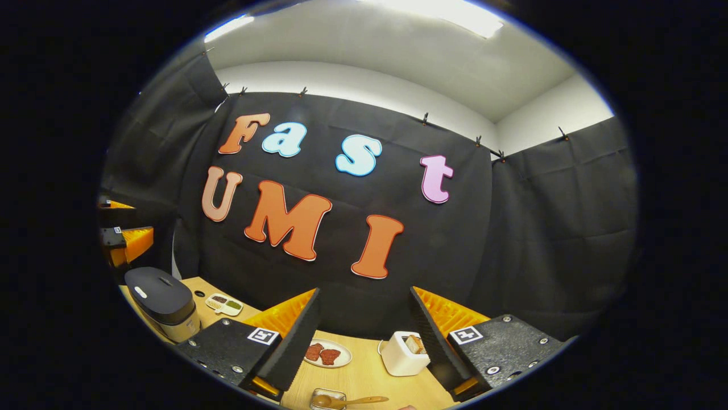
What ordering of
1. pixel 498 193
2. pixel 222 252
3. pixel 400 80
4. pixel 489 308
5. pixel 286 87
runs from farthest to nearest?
pixel 400 80
pixel 286 87
pixel 498 193
pixel 222 252
pixel 489 308

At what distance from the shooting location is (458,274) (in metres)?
0.741

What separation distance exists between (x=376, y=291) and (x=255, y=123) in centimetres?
113.9

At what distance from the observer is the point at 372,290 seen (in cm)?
69.9

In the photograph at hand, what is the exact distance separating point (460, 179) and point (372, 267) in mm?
662

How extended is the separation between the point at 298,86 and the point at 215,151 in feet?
3.972

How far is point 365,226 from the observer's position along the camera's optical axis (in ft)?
2.450

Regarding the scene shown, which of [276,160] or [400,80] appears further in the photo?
[400,80]

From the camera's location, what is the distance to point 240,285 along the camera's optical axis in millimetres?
648

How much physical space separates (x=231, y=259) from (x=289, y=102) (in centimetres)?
100.1

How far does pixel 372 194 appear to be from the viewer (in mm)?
776

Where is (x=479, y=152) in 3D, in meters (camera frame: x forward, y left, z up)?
(0.937, -0.714, 0.398)

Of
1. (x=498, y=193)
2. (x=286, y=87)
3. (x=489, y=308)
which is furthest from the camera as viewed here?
(x=286, y=87)

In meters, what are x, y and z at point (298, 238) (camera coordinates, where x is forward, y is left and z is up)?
(0.712, 0.273, -0.138)

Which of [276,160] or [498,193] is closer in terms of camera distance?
[276,160]

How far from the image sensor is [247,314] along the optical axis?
53.2cm

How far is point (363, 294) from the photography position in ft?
2.270

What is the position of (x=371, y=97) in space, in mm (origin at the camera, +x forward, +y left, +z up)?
(1560, -60, 1293)

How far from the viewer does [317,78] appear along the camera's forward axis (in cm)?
138.7

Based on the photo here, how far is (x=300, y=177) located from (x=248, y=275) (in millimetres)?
564

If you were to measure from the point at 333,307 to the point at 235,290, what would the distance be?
19.55 inches

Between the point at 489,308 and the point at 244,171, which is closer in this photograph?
the point at 489,308

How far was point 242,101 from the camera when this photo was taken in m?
0.796
